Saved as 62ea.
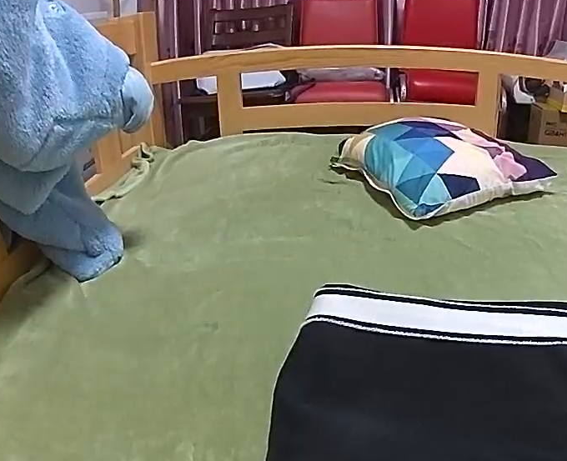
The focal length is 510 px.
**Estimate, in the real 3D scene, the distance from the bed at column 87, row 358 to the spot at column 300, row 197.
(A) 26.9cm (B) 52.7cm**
B

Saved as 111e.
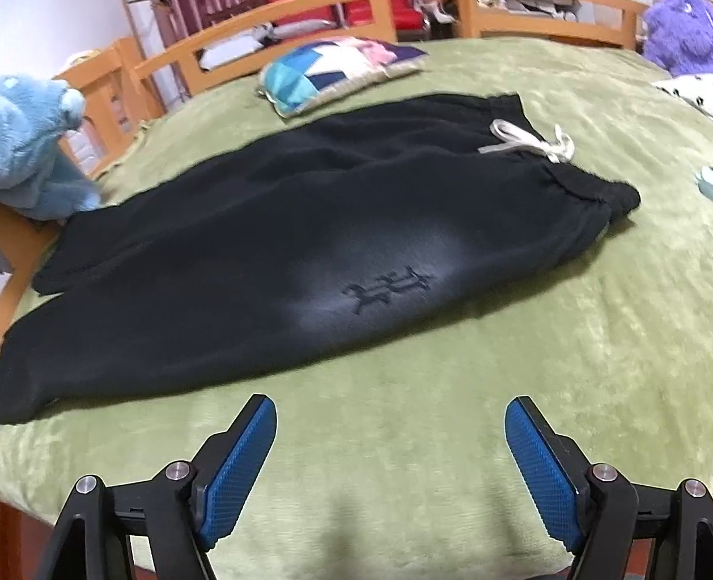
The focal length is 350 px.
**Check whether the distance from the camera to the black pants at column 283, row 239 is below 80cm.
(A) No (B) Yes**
B

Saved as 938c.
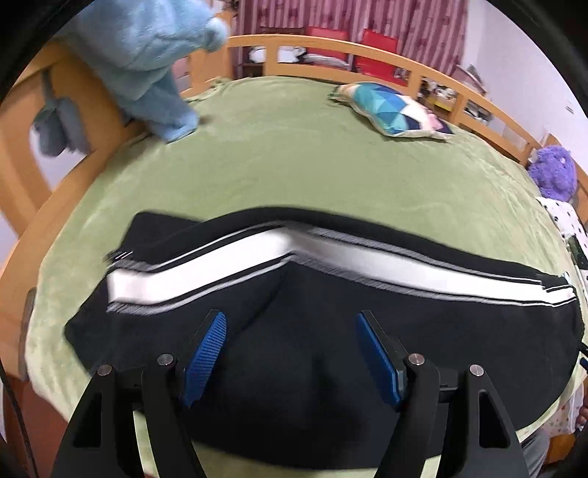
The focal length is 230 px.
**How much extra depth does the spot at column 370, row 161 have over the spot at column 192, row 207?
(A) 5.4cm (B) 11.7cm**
B

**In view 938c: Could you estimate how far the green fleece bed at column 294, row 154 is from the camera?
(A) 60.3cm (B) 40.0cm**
B

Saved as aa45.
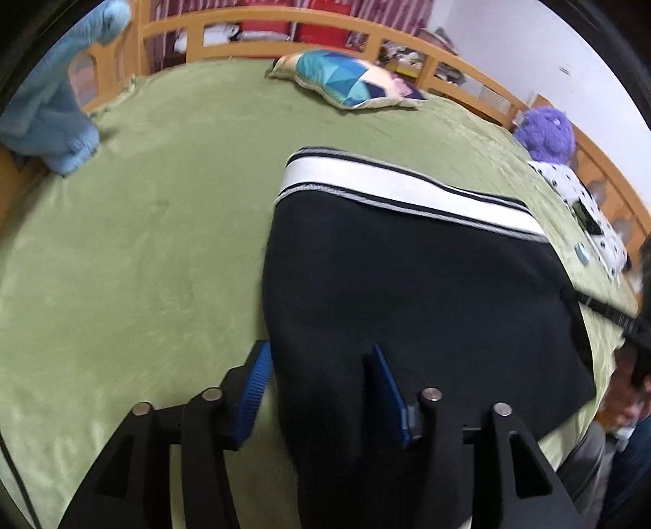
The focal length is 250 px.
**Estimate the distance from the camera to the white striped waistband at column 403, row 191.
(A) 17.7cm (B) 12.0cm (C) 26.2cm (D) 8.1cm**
A

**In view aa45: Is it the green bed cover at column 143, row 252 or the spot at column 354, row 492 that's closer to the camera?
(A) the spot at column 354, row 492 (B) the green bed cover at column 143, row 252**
A

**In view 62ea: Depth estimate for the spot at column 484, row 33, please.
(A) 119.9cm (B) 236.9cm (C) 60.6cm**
B

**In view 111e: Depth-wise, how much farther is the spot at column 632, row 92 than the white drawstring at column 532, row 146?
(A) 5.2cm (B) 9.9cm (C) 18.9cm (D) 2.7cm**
C

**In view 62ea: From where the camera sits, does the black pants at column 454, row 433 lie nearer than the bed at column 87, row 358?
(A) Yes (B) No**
A

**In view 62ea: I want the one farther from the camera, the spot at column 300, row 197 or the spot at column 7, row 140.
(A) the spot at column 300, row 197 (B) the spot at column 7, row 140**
A

